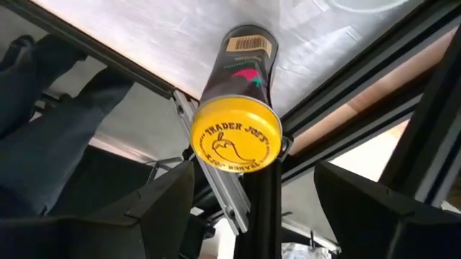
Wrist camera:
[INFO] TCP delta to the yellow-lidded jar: 1.0 cm left, 2.6 cm up and 1.5 cm forward.
